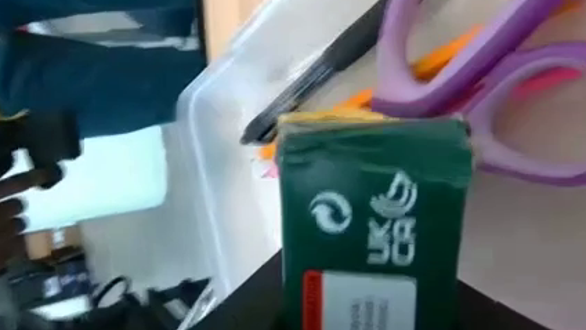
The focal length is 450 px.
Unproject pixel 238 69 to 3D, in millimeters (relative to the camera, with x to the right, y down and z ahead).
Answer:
(-25, -43, 207)

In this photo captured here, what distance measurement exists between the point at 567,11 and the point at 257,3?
0.159 metres

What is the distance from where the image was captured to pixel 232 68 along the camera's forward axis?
208 millimetres

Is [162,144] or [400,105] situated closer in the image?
[400,105]

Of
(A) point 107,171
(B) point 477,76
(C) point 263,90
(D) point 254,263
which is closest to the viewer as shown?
(B) point 477,76

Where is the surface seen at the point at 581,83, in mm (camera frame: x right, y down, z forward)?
(72, -20, 112)

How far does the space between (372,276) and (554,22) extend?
0.303 ft

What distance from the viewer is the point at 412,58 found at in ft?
0.500

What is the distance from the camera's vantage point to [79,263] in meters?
4.173

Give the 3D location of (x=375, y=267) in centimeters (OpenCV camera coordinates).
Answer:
(1.2, 1.5, 6.3)

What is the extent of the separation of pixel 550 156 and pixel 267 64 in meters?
0.124

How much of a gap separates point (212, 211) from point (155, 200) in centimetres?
262.9

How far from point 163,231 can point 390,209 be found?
278.7cm

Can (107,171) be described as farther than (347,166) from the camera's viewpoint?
Yes

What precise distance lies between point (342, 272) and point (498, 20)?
79 mm

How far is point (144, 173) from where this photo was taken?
8.839 ft

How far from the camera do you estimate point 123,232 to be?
340.8 cm

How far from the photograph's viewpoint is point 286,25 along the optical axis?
6.77 inches

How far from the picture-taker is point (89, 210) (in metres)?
2.611

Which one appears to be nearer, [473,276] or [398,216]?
[398,216]

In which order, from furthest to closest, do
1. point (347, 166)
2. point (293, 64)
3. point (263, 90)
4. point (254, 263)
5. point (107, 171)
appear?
point (107, 171)
point (254, 263)
point (263, 90)
point (293, 64)
point (347, 166)

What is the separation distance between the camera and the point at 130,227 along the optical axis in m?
3.259

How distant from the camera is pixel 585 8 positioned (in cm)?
10.9
